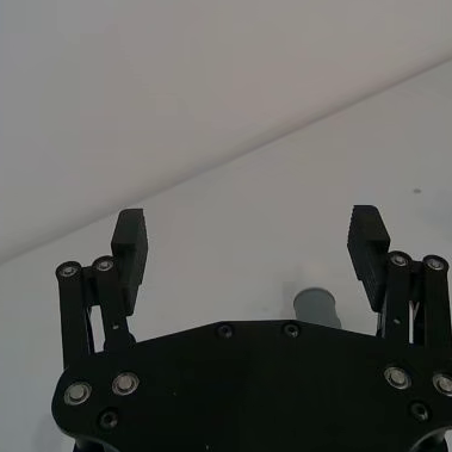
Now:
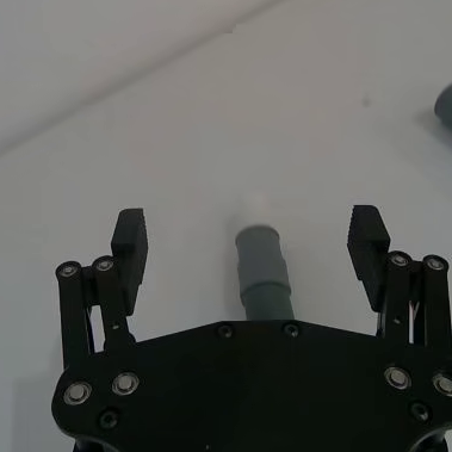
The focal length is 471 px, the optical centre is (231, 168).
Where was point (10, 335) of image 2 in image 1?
hidden
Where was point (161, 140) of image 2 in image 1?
[229, 216]
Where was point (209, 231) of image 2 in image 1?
[269, 294]
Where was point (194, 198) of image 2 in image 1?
[257, 265]
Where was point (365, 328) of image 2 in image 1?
hidden
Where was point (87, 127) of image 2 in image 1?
[164, 203]
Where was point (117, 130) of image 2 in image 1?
[190, 207]
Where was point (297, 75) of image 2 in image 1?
[353, 168]
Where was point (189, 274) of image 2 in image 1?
hidden
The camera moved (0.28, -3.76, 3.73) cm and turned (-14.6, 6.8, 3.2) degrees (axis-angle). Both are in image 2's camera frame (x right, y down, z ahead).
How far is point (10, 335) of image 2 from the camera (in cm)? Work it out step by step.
In image 1: hidden, so can't triangulate
Depth ≈ 25.7 cm
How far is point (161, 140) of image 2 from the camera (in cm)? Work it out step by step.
In image 1: (229, 216)
Lens distortion: small
Corrected for the turn = (229, 216) rotated by (14.6, -6.8, -3.2) degrees = (172, 97)
Parallax in y = 97 − 140 = -43 px
Pixels from centre = 97 − 168 = -71 px
Depth = (focal length × move down − pixels from centre × move ahead) / parallax = (471 × (-3.76) − (-71) × 3.73) / (-43) = (-1770.96 − (-264.83)) / (-43) = -1506.13 / (-43) = 35.0 cm
